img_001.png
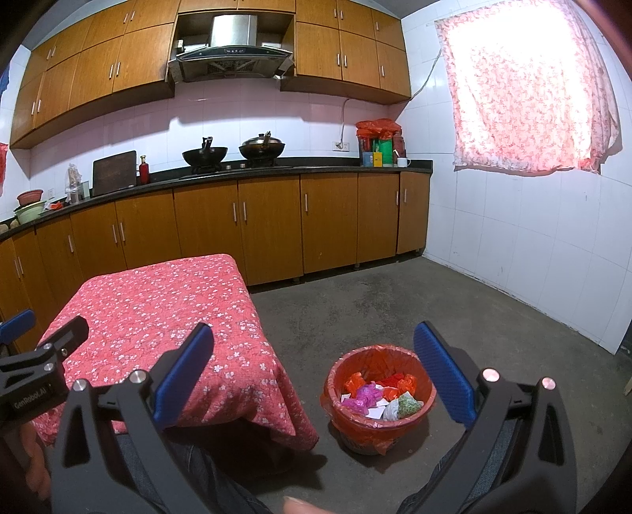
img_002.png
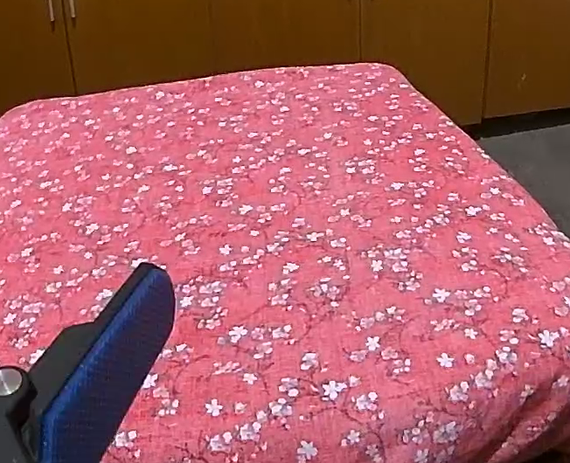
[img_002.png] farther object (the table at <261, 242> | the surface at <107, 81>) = the surface at <107, 81>
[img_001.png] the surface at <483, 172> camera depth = 135 cm
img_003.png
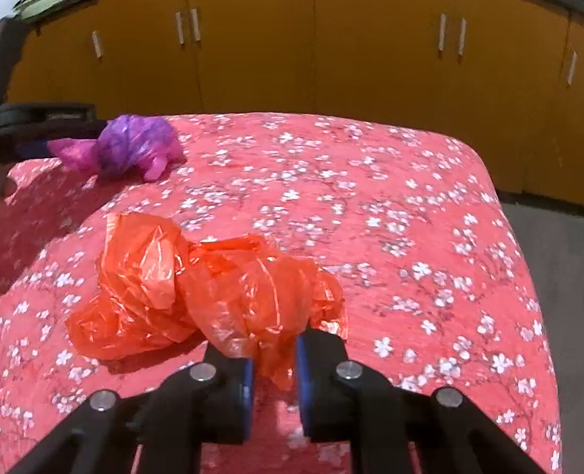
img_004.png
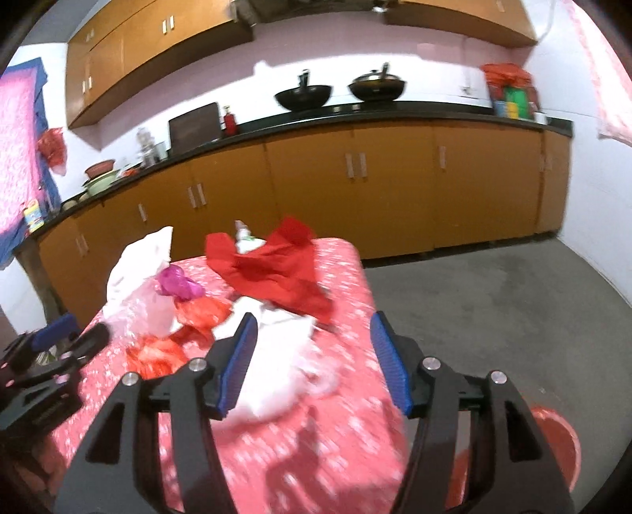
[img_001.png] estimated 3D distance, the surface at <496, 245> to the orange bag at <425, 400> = 142 cm
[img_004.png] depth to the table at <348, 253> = 43 cm
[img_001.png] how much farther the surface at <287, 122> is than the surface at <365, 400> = 128 cm
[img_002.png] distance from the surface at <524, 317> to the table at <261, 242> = 20 cm
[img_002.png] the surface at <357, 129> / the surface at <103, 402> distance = 49 cm
